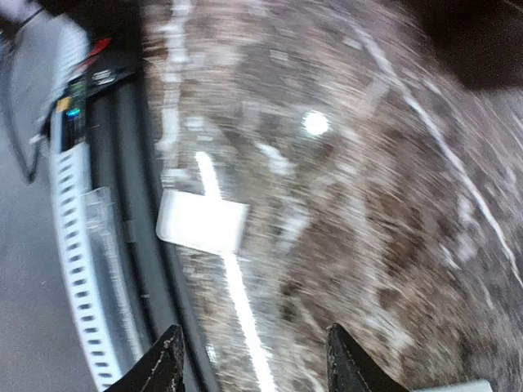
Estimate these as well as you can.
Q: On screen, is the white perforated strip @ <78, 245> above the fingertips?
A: Yes
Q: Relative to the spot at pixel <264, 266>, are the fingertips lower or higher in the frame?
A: Lower
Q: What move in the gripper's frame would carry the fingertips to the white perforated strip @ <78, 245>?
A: Left: 157 mm; down: 43 mm; forward: 111 mm
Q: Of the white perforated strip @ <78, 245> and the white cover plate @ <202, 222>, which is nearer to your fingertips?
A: The white cover plate
